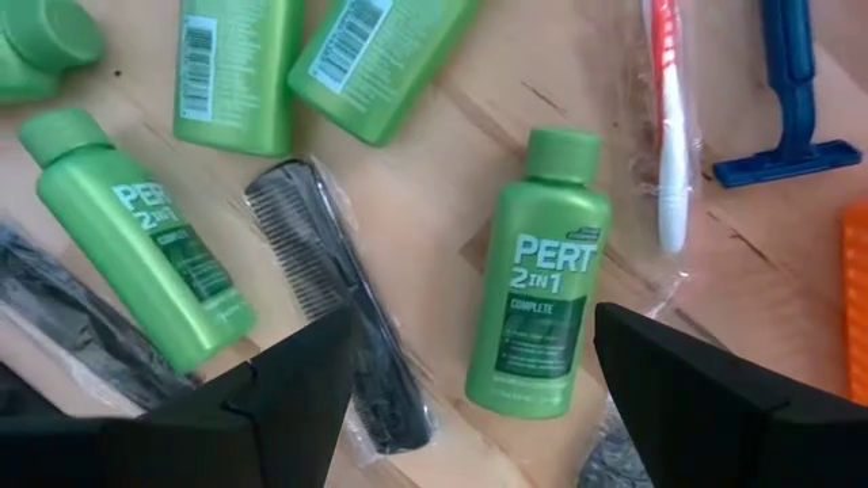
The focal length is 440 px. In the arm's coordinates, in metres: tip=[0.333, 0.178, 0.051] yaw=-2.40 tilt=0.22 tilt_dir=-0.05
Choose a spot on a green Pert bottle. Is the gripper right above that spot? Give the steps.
Green Pert bottle: pixel (533, 277)
Going straight down, the gripper lands at: (492, 279)
Offset right in the image ≈ 0.013 m
Offset up in the image ≈ 0.001 m
Image right, in the arm's axes = (cos(yaw), sin(yaw)) = (cos(-2.40), sin(-2.40)) = (-0.737, -0.675)
Image up, in the arm's axes = (-sin(yaw), cos(yaw)) = (0.675, -0.737)
Move = offset right * image right + offset up * image up = 0.013 * (-0.737, -0.675) + 0.001 * (0.675, -0.737) = (-0.009, -0.010) m
Target = tip + move = (0.333, 0.178) + (-0.009, -0.010) = (0.324, 0.168) m
Length of the move = sqrt((-0.009)^2 + (-0.010)^2) = 0.013 m
Lined up (within 0.02 m)? 0.013 < 0.02, so yes
